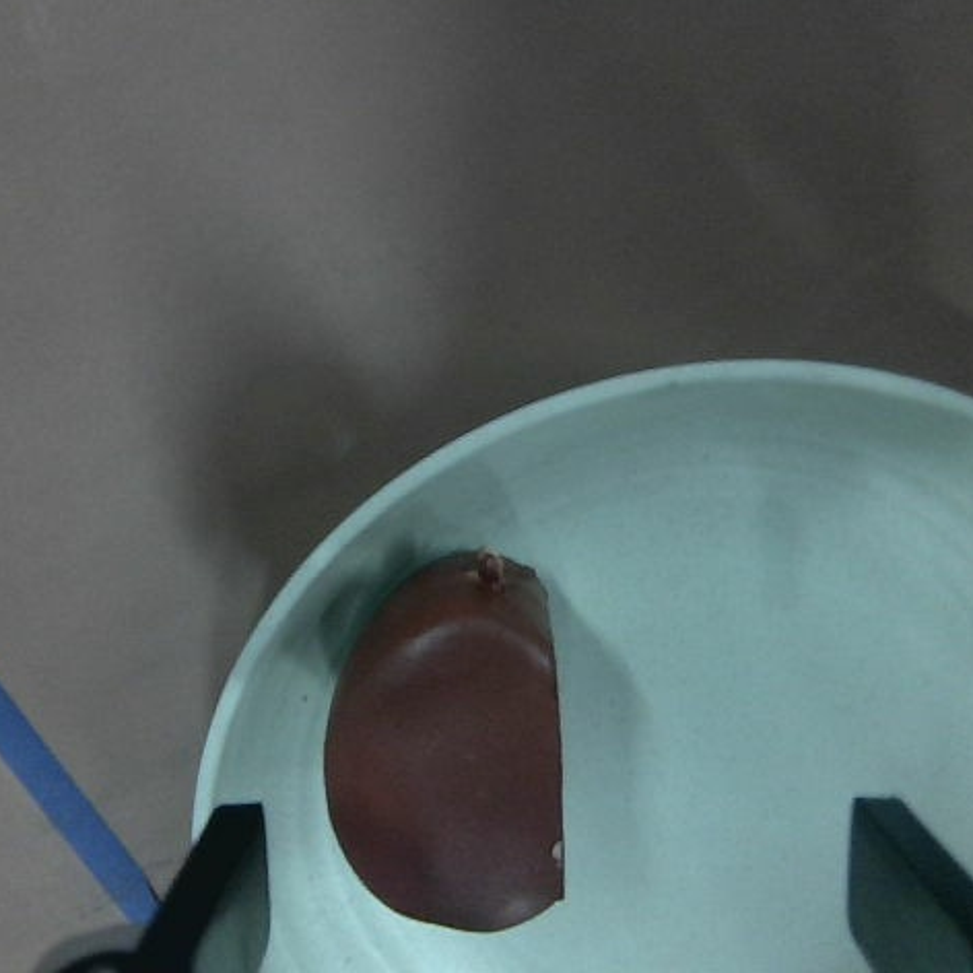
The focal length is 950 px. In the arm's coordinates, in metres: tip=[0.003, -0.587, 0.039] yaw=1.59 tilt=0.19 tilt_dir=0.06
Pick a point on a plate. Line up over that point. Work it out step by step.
Plate: at (835, 582)
Going straight down, the gripper lands at: (550, 820)
Offset right in the picture ≈ 0.060 m
Offset up in the picture ≈ 0.027 m
Picture right, in the arm's axes = (cos(yaw), sin(yaw)) = (cos(1.59), sin(1.59)) = (-0.019, 1.000)
Picture up, in the arm's axes = (-sin(yaw), cos(yaw)) = (-1.000, -0.019)
Move = offset right * picture right + offset up * picture up = 0.060 * (-0.019, 1.000) + 0.027 * (-1.000, -0.019) = (-0.028, 0.059) m
Target = tip + move = (0.003, -0.587) + (-0.028, 0.059) = (-0.025, -0.528) m
Length of the move = sqrt((-0.028)^2 + 0.059^2) = 0.065 m
Lined up before the move (within 0.02 m)? 0.065 >= 0.02, so no
